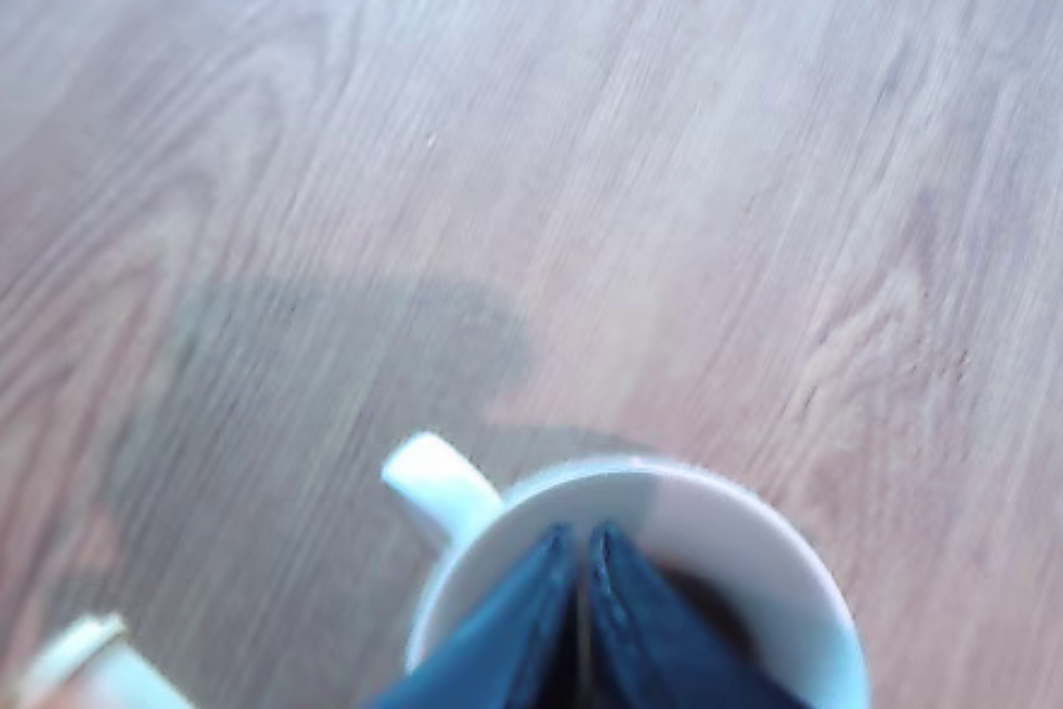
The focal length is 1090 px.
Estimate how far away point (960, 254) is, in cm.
31.5
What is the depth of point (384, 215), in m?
0.318
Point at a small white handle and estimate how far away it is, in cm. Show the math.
Position in the image: (449, 500)
Edge pixels: (410, 511), (470, 463)
Span in pixels = √((470 - 410)² + (511 - 463)²) = 77 px
True span ≈ 1.5 cm
Distance from the camera = focal length · true span / span in pixels = 1090 · 1.5 / 77 = 21.2 cm
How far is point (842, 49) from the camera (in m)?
0.343
